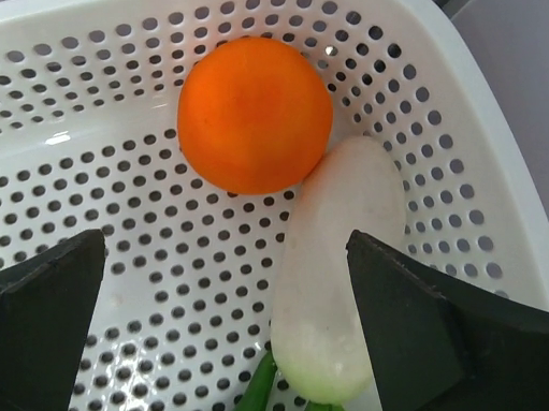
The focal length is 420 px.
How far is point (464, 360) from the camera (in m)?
0.075
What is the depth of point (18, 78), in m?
0.188
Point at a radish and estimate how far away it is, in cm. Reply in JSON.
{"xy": [352, 192], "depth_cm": 19.0}
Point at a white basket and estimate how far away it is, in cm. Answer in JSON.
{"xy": [30, 106], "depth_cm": 21.4}
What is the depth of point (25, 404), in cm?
9.4
